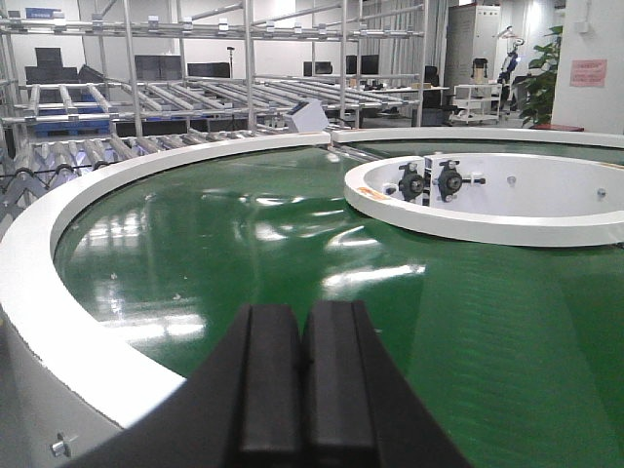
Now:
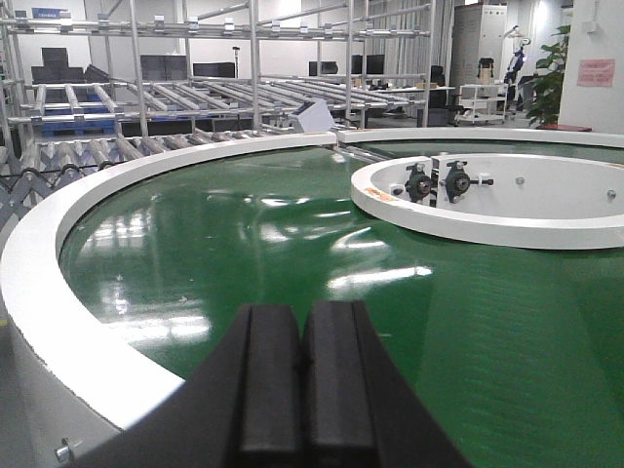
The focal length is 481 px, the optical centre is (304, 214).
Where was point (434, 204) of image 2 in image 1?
[427, 203]
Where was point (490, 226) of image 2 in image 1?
[481, 224]
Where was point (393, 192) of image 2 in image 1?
[386, 191]
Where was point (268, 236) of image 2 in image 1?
[263, 235]
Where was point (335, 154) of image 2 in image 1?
[330, 154]
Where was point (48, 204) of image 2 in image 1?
[42, 203]
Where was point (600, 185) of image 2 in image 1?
[590, 184]
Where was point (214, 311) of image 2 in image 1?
[207, 309]
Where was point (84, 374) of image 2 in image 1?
[79, 370]
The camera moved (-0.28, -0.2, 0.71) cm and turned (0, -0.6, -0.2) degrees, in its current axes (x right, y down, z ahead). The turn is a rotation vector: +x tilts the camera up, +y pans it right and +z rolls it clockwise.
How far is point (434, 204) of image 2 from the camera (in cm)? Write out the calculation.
In image 1: (427, 203)
Lens distortion: small
With the camera's turn undone = (427, 203) rotated by (0, 0.6, 0.2) degrees = (432, 203)
Shift in x = 432 - 434 = -2 px, too small to triangulate
Depth by eye ≈ 119.4 cm
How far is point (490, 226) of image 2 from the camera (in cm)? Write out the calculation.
In image 1: (481, 224)
Lens distortion: small
With the camera's turn undone = (481, 224) rotated by (0, 0.6, 0.2) degrees = (487, 225)
Shift in x = 487 - 490 = -3 px, too small to triangulate
Depth by eye ≈ 68.9 cm
